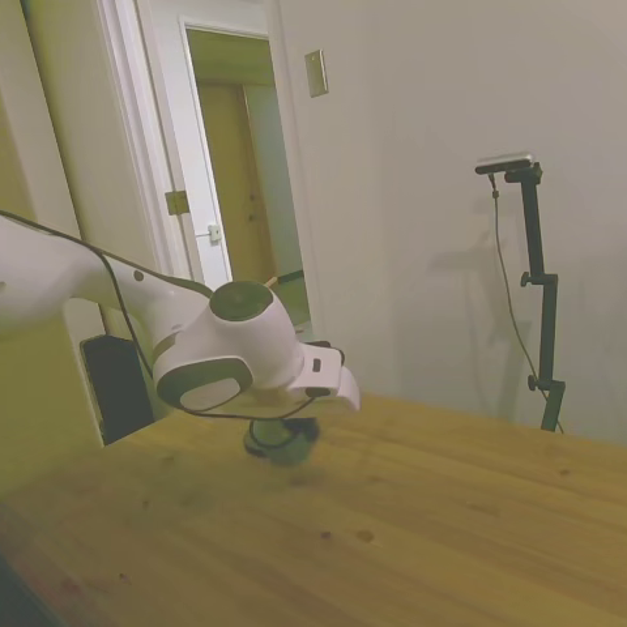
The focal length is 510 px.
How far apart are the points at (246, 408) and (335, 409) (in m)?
0.128
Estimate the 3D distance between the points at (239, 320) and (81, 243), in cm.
19.1
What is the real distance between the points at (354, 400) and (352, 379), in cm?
2.9
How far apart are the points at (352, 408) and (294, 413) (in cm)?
8.6
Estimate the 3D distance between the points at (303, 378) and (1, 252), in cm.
36.2
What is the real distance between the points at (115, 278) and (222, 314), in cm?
13.5
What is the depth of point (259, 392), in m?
0.663
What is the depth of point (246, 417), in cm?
75.9
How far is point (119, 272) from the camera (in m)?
0.591
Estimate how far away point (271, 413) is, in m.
0.748
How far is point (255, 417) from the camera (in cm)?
75.8
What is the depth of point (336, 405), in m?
0.724
